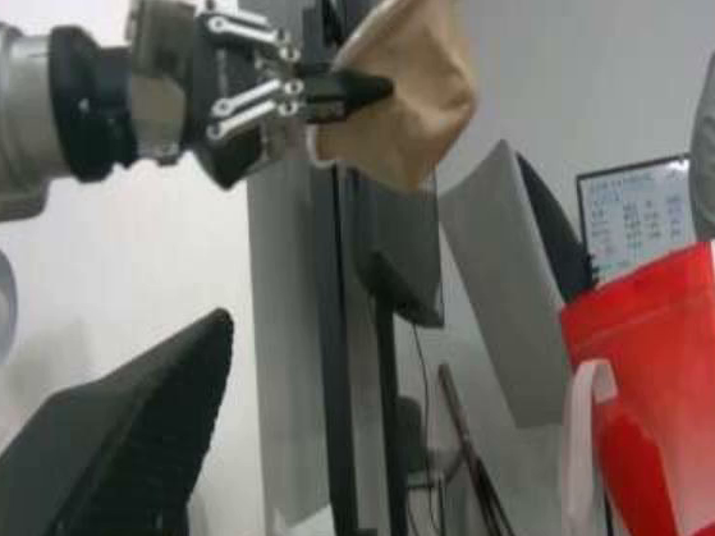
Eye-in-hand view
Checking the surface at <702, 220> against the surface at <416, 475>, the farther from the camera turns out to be the surface at <416, 475>.
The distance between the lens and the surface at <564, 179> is 304 centimeters.
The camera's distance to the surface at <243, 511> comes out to 100 centimeters.
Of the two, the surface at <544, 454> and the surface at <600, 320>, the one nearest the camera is the surface at <600, 320>.
